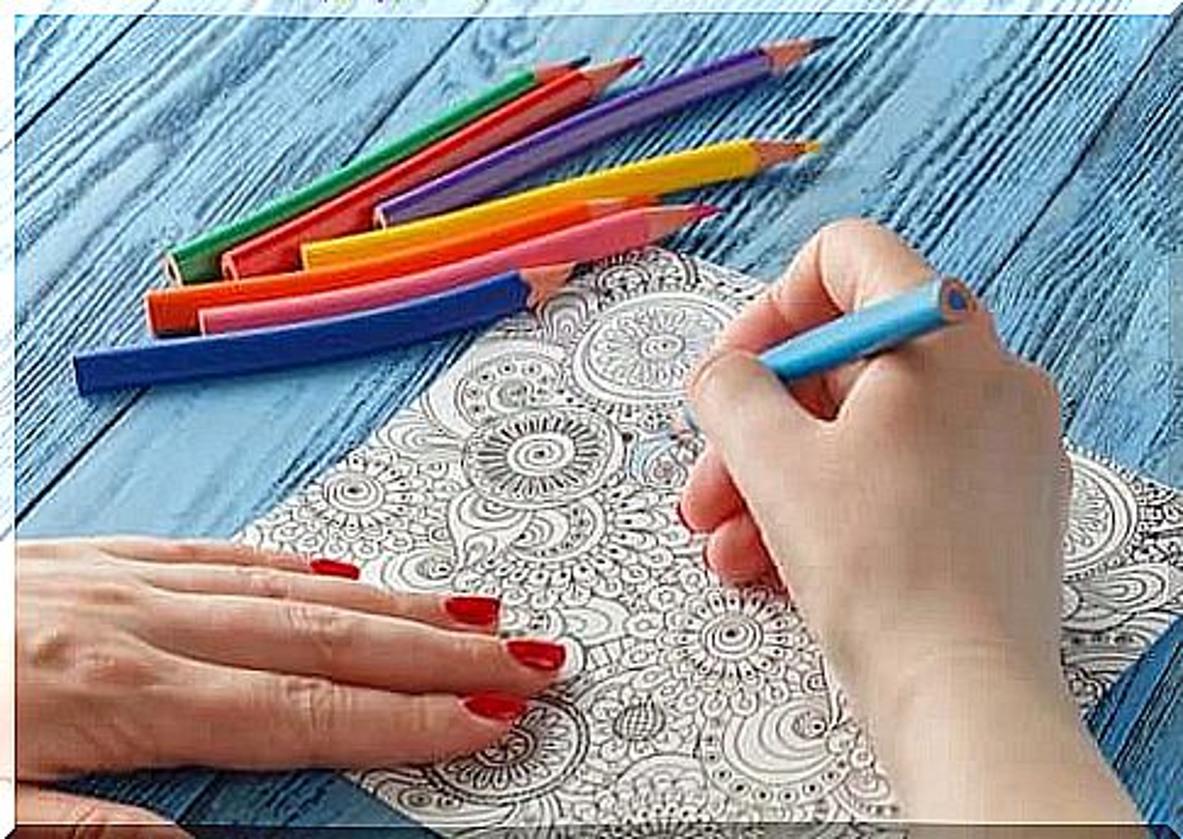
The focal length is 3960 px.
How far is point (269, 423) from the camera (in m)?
1.095
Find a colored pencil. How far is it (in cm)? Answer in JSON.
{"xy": [459, 274], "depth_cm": 112.6}
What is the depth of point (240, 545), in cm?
105.1
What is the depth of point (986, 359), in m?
0.997
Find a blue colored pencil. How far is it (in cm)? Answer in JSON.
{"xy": [318, 335], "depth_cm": 111.2}
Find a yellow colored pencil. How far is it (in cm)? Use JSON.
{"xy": [576, 189], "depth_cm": 115.3}
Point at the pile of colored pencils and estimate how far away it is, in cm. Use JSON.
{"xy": [440, 223], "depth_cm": 114.0}
